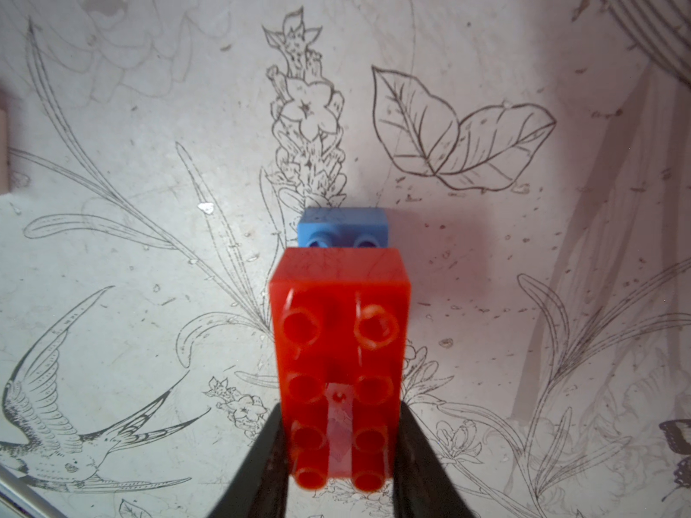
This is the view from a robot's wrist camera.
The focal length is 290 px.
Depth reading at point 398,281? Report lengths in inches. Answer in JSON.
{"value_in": 2.6}
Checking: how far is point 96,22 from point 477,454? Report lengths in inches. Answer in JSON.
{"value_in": 9.8}
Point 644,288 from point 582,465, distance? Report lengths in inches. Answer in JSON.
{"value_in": 4.3}
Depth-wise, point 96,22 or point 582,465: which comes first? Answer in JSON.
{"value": "point 96,22"}
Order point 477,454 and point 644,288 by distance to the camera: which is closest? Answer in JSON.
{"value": "point 644,288"}
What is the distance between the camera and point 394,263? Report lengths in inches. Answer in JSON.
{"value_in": 2.9}
